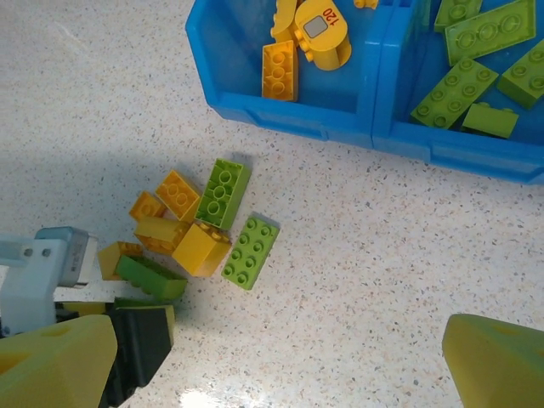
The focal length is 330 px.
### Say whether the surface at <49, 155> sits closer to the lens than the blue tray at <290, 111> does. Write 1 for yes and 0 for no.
0

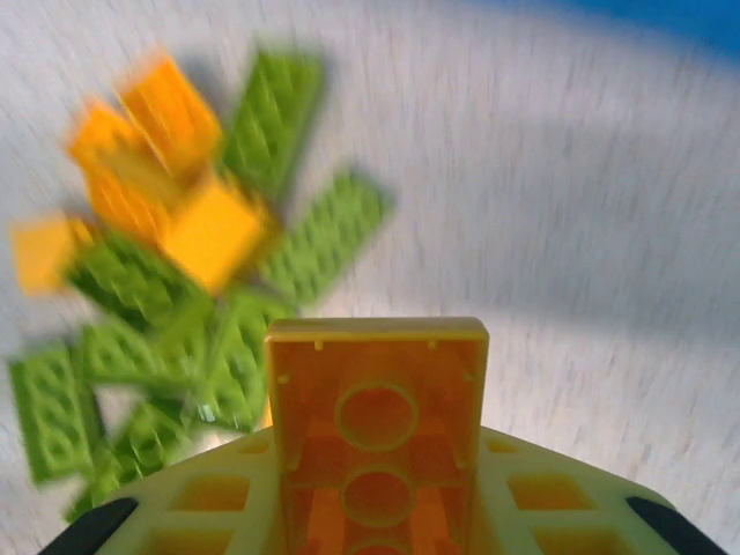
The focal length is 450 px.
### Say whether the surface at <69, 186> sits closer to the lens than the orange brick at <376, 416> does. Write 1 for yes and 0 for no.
0

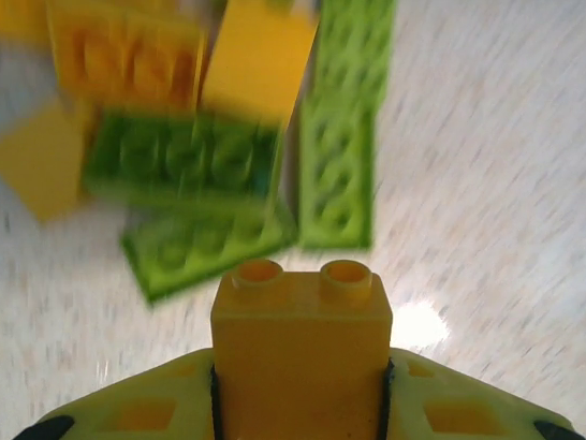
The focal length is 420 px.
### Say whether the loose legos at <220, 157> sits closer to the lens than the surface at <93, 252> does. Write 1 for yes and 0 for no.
1

